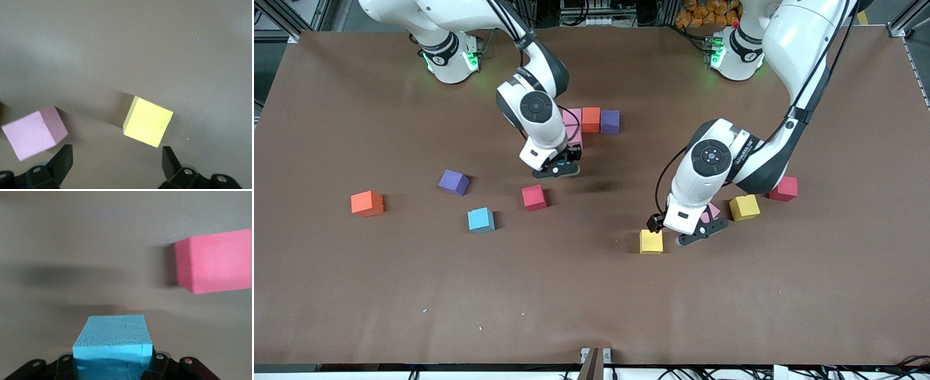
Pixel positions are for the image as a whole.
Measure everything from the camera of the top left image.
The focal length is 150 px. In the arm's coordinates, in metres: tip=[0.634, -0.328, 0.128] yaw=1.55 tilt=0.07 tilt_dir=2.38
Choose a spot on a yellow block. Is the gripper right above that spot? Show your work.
Yellow block: pixel (148, 121)
Where the gripper would land: (118, 125)
Error right in the picture ~ 0.047 m
Error up in the picture ~ 0.018 m
Picture right, in the arm's axes = (cos(yaw), sin(yaw)) = (cos(1.55), sin(1.55)) = (0.021, 1.000)
Picture up, in the arm's axes = (-sin(yaw), cos(yaw)) = (-1.000, 0.021)
Move = error right * picture right + error up * picture up = 0.047 * (0.021, 1.000) + 0.018 * (-1.000, 0.021) = (-0.017, 0.047) m
Goal = tip + move = (0.634, -0.328) + (-0.017, 0.047) = (0.617, -0.281) m
Length of the move = sqrt((-0.017)**2 + 0.047**2) = 0.050 m
Lined up (within 0.02 m)? 0.050 >= 0.02, so no
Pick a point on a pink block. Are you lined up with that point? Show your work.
Pink block: pixel (33, 132)
Where the gripper would land: (118, 125)
Error right in the picture ~ -0.131 m
Error up in the picture ~ 0.006 m (measured parallel to the ground, though from here the point appears below the landing spot)
Picture right, in the arm's axes = (cos(yaw), sin(yaw)) = (cos(1.55), sin(1.55)) = (0.021, 1.000)
Picture up, in the arm's axes = (-sin(yaw), cos(yaw)) = (-1.000, 0.021)
Move = error right * picture right + error up * picture up = -0.131 * (0.021, 1.000) + 0.006 * (-1.000, 0.021) = (-0.009, -0.131) m
Goal = tip + move = (0.634, -0.328) + (-0.009, -0.131) = (0.625, -0.459) m
Length of the move = sqrt((-0.009)**2 + (-0.131)**2) = 0.131 m
Lined up (within 0.02 m)? 0.131 >= 0.02, so no
